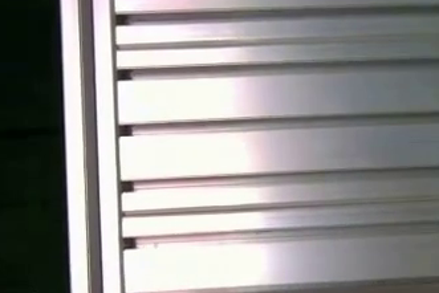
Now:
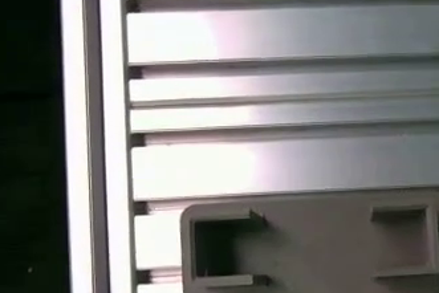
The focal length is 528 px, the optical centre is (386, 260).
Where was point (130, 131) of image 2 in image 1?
[122, 236]
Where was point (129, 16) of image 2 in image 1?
[121, 139]
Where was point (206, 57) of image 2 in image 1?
[185, 173]
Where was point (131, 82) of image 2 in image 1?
[124, 195]
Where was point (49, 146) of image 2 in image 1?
[52, 179]
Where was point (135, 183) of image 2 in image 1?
[127, 280]
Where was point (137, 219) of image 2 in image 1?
out of view
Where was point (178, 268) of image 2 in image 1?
out of view
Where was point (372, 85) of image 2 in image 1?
[324, 195]
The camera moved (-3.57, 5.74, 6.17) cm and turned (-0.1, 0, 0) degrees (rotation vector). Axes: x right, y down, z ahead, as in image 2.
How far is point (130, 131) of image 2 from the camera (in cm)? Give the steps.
Match in image 1: (122, 236)
Lens distortion: small
Corrected for the turn = (122, 236) rotated by (0.1, 0, 0) degrees = (122, 235)
Parallax in y = 235 − 131 = 104 px
Pixels from centre = 235 − 260 = -25 px
Depth = (focal length × move down − pixels from centre × move ahead) / parallax = (528 × 5.74 − (-25) × 6.17) / 104 = (3030.72 − (-154.25)) / 104 = 3184.97 / 104 = 30.6 cm
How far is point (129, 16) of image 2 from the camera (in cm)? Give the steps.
Match in image 1: (121, 139)
Lens distortion: small
Corrected for the turn = (121, 139) rotated by (0.1, 0, 0) degrees = (121, 138)
Parallax in y = 138 − 16 = 122 px
Pixels from centre = 138 − 260 = -122 px
Depth = (focal length × move down − pixels from centre × move ahead) / parallax = (528 × 5.74 − (-122) × 6.17) / 122 = (3030.72 − (-752.74)) / 122 = 3783.46 / 122 = 31.0 cm
